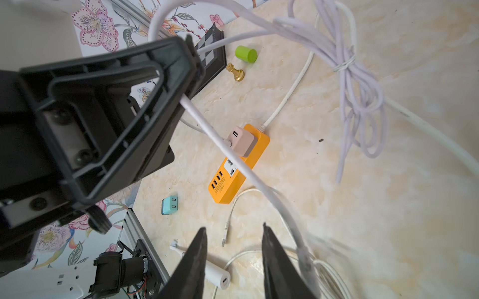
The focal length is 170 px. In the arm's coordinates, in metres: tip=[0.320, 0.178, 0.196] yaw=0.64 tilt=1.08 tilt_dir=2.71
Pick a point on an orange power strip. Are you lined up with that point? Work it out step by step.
Orange power strip: pixel (228, 180)
Going straight down, the gripper lands at: (328, 231)
Error right in the image ~ -0.153 m
Error up in the image ~ 0.080 m
Image right, in the arm's axes = (cos(yaw), sin(yaw)) = (cos(0.64), sin(0.64)) = (0.802, 0.597)
Image up, in the arm's axes = (-sin(yaw), cos(yaw)) = (-0.597, 0.802)
Move = error right * image right + error up * image up = -0.153 * (0.802, 0.597) + 0.080 * (-0.597, 0.802) = (-0.170, -0.027) m
New position = tip + move = (0.320, 0.178) + (-0.170, -0.027) = (0.150, 0.151) m
Length of the move = sqrt((-0.170)**2 + (-0.027)**2) = 0.172 m
Lined up (within 0.02 m)? 0.172 >= 0.02, so no
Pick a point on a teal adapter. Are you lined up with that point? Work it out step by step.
Teal adapter: pixel (170, 201)
Going straight down, the gripper lands at: (328, 231)
Error right in the image ~ -0.390 m
Error up in the image ~ 0.059 m
Image right, in the arm's axes = (cos(yaw), sin(yaw)) = (cos(0.64), sin(0.64)) = (0.802, 0.597)
Image up, in the arm's axes = (-sin(yaw), cos(yaw)) = (-0.597, 0.802)
Move = error right * image right + error up * image up = -0.390 * (0.802, 0.597) + 0.059 * (-0.597, 0.802) = (-0.348, -0.186) m
New position = tip + move = (0.320, 0.178) + (-0.348, -0.186) = (-0.028, -0.008) m
Length of the move = sqrt((-0.348)**2 + (-0.186)**2) = 0.395 m
Lined up (within 0.02 m)? 0.395 >= 0.02, so no
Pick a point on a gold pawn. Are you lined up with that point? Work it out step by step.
Gold pawn: pixel (238, 74)
Going straight down, the gripper lands at: (328, 231)
Error right in the image ~ -0.131 m
Error up in the image ~ 0.326 m
Image right, in the arm's axes = (cos(yaw), sin(yaw)) = (cos(0.64), sin(0.64)) = (0.802, 0.597)
Image up, in the arm's axes = (-sin(yaw), cos(yaw)) = (-0.597, 0.802)
Move = error right * image right + error up * image up = -0.131 * (0.802, 0.597) + 0.326 * (-0.597, 0.802) = (-0.300, 0.183) m
New position = tip + move = (0.320, 0.178) + (-0.300, 0.183) = (0.020, 0.361) m
Length of the move = sqrt((-0.300)**2 + 0.183**2) = 0.351 m
Lined up (within 0.02 m)? 0.351 >= 0.02, so no
